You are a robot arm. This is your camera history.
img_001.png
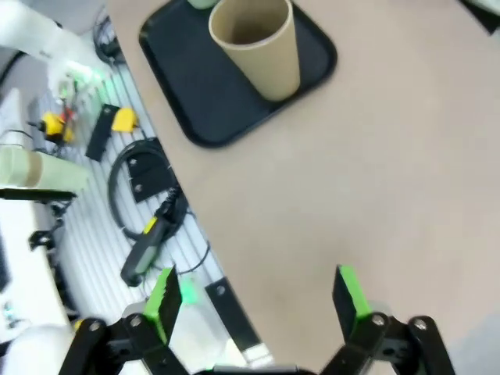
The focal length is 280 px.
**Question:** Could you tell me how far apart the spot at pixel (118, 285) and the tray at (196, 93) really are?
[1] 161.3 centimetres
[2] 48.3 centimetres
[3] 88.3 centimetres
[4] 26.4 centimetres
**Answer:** [2] 48.3 centimetres

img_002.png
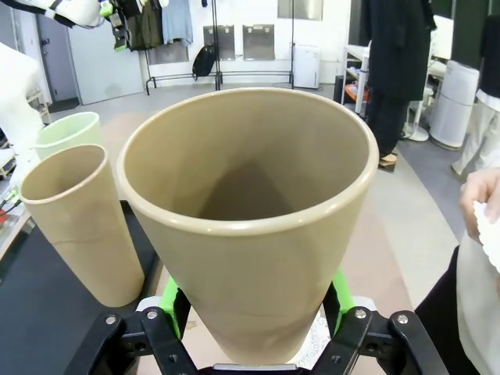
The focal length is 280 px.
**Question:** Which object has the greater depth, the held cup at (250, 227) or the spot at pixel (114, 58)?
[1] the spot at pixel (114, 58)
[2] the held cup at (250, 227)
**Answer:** [1] the spot at pixel (114, 58)

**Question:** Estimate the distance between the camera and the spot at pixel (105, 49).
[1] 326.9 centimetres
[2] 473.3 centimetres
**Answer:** [1] 326.9 centimetres

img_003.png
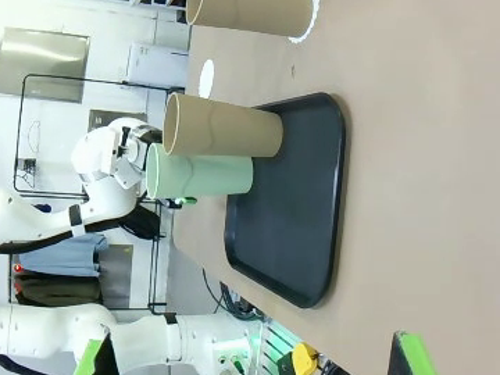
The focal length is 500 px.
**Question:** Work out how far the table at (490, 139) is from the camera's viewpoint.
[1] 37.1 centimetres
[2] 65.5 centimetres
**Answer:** [1] 37.1 centimetres

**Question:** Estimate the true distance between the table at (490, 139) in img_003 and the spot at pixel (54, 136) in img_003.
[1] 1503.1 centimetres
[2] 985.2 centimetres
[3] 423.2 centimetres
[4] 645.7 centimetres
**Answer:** [3] 423.2 centimetres

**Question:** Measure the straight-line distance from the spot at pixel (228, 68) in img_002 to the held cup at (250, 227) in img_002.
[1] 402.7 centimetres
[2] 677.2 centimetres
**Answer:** [1] 402.7 centimetres

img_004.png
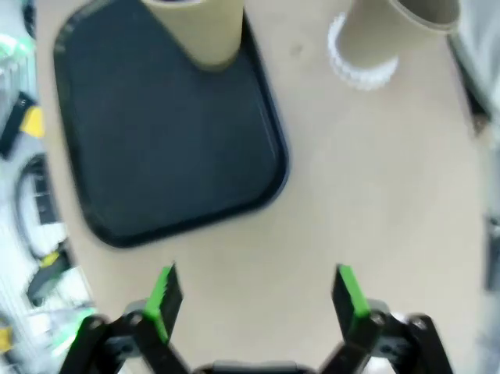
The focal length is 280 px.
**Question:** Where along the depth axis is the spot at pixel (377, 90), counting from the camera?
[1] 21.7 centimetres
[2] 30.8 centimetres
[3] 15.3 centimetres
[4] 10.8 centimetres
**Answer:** [2] 30.8 centimetres

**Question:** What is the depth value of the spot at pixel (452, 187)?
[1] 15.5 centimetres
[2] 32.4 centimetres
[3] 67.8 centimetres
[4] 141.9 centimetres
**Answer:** [2] 32.4 centimetres

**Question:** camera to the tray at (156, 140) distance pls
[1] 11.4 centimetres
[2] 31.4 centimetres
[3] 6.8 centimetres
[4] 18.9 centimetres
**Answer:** [2] 31.4 centimetres

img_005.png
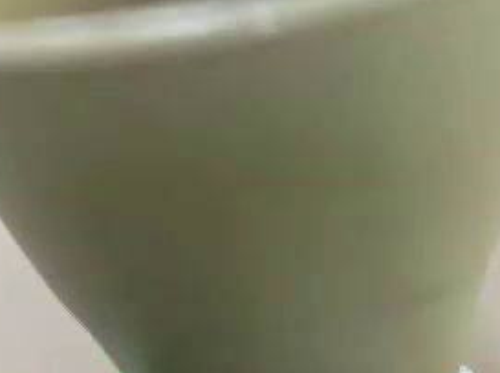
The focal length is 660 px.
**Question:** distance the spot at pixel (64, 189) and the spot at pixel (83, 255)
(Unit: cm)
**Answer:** 1.0 centimetres

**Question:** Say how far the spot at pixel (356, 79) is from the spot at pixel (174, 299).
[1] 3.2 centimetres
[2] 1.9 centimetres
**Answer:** [1] 3.2 centimetres

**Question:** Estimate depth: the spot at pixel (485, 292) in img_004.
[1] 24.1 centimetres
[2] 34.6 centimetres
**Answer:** [2] 34.6 centimetres

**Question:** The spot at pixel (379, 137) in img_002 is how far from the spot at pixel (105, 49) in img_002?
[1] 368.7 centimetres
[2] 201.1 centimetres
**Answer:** [1] 368.7 centimetres

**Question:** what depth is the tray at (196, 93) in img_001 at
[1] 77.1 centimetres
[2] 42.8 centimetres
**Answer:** [2] 42.8 centimetres

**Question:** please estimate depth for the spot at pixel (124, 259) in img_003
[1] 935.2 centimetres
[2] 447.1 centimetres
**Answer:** [2] 447.1 centimetres

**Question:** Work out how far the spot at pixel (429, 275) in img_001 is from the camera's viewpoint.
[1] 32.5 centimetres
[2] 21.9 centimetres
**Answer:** [1] 32.5 centimetres

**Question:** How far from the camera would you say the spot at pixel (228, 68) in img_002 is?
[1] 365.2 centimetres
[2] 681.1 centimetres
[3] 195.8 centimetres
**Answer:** [1] 365.2 centimetres

